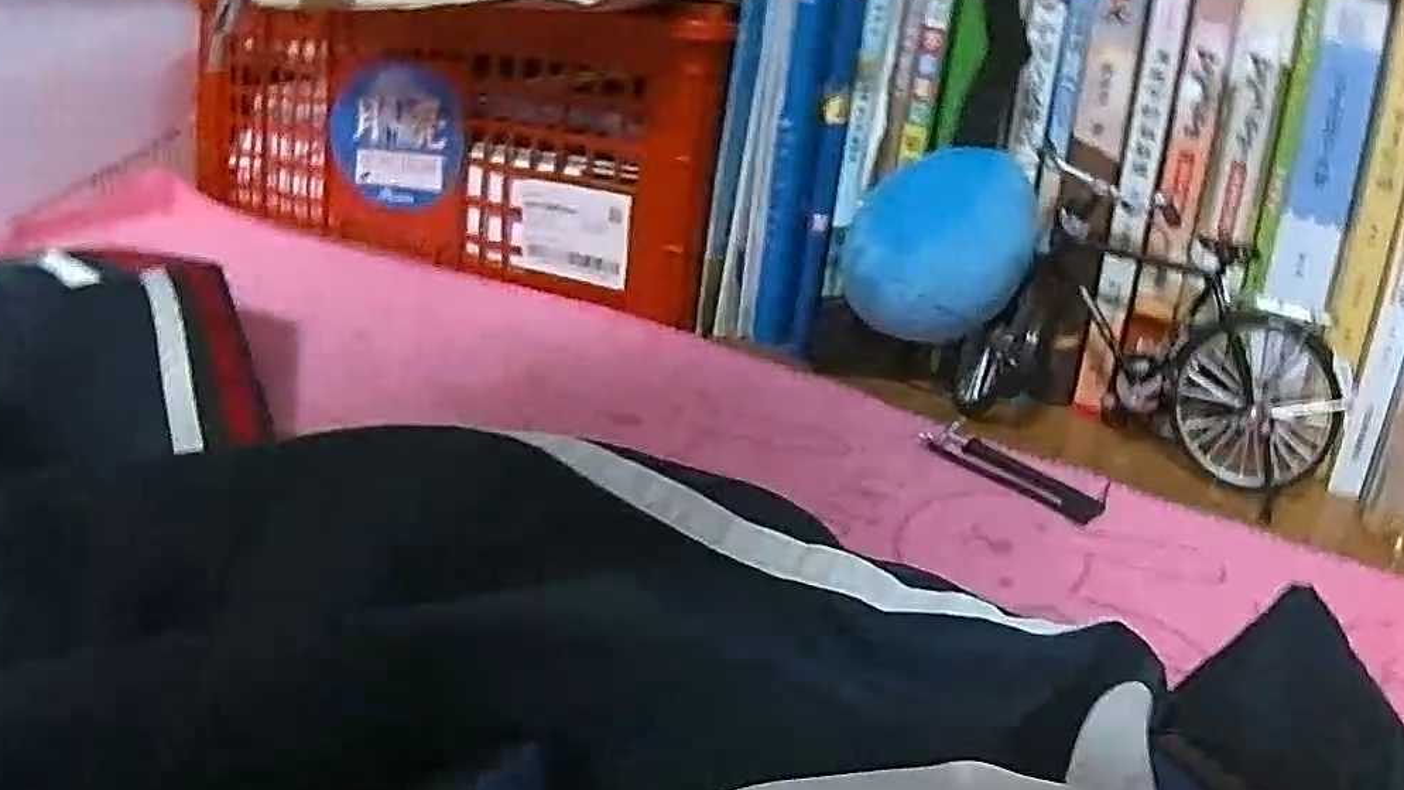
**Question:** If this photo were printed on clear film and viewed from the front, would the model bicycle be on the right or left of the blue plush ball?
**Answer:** right

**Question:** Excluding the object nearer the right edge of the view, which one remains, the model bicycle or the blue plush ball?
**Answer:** the blue plush ball

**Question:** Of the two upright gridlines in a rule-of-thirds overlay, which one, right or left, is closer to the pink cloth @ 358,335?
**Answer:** left

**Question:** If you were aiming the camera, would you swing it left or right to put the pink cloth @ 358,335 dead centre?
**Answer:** left

